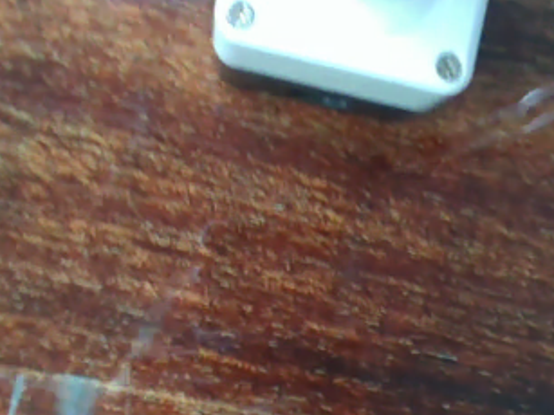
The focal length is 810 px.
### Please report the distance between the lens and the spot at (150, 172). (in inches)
Around 11.1 inches.

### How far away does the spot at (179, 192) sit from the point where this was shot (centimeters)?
Somewhere near 28.3 centimeters.

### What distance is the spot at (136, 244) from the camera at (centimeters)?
The depth is 28.1 centimeters.

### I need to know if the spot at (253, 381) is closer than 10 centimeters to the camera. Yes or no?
no

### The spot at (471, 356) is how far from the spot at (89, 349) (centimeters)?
Just about 13.5 centimeters.

